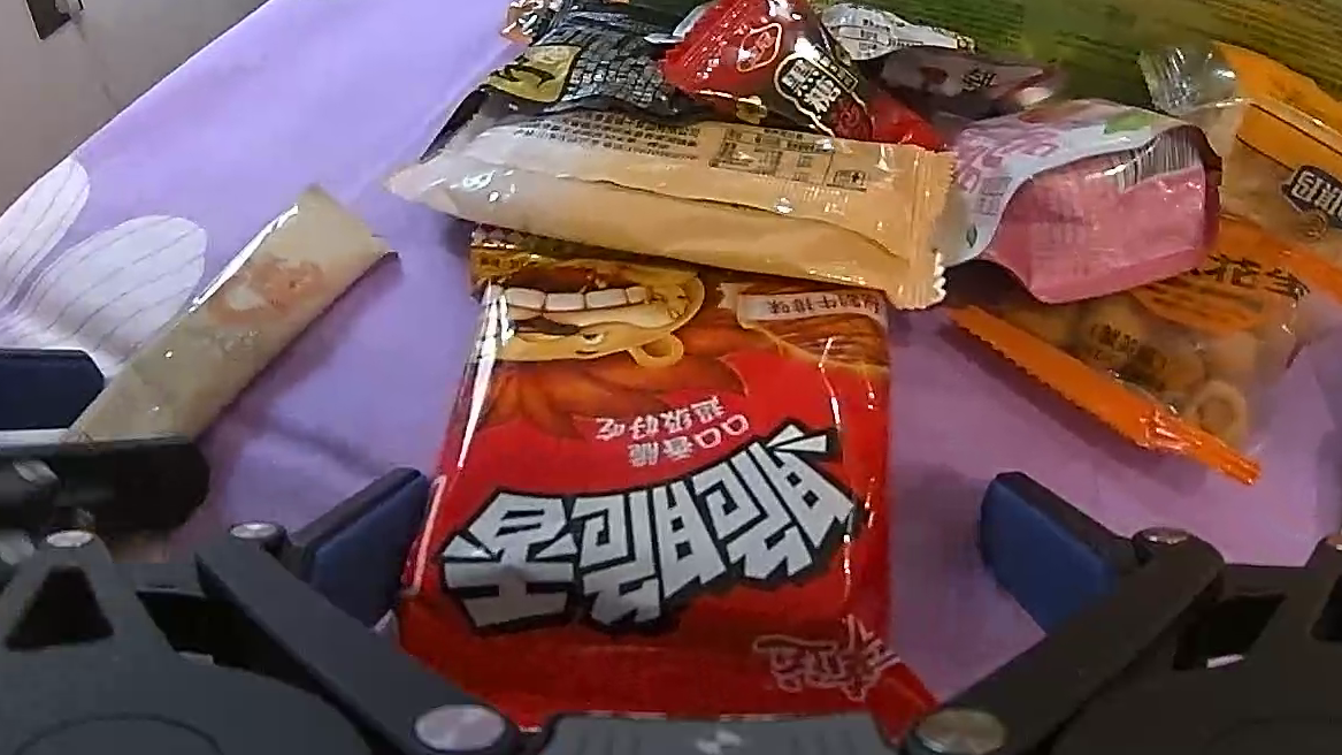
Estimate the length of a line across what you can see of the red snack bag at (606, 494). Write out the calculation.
Physical size ≈ 7.0 cm
Edge pixels: (439, 469), (887, 536)
Size in the image = √((887 - 439)² + (536 - 469)²) = 453 px
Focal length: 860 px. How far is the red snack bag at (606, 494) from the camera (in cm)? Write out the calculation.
Distance from the camera = focal length · physical size / size in the image = 860 · 7.0 / 453 = 13.3 cm
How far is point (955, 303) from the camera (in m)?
0.17
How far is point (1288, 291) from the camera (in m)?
0.15
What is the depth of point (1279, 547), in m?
0.14
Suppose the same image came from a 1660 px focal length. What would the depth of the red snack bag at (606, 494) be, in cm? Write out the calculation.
Distance from the camera = focal length · physical size / size in the image = 1660 · 7.0 / 453 = 25.7 cm
